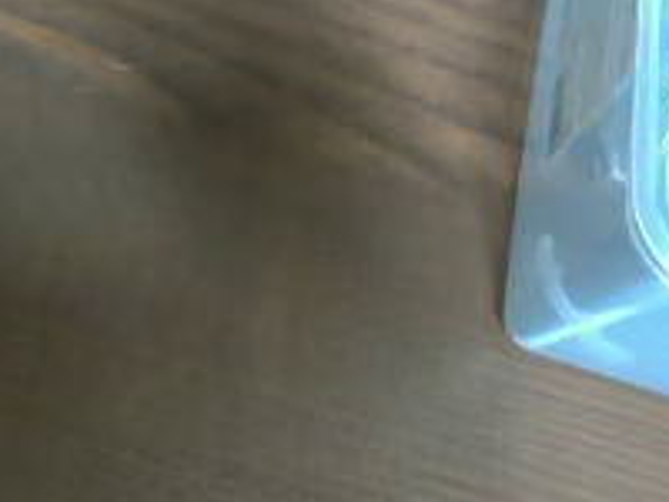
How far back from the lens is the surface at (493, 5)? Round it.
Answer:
Approx. 34 centimetres.
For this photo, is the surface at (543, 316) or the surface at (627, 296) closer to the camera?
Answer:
The surface at (627, 296).
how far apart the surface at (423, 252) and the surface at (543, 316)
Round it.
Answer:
Approx. 4 centimetres.
